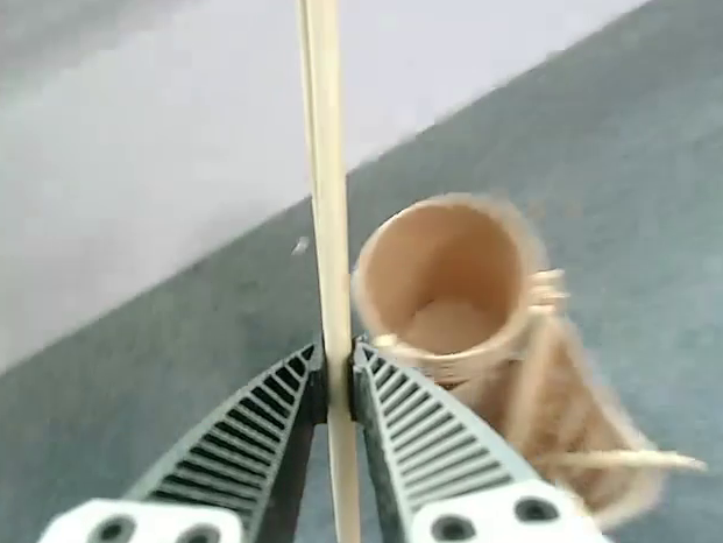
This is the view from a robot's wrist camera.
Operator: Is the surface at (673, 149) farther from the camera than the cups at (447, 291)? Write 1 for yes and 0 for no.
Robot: 1
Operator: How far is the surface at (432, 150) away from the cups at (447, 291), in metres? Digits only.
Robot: 0.233
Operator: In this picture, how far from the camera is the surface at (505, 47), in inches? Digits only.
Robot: 18.6
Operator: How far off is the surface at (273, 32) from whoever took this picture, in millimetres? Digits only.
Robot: 365
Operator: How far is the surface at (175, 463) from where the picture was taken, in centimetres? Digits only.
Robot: 8.9
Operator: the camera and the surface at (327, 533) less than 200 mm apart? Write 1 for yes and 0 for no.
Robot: 0
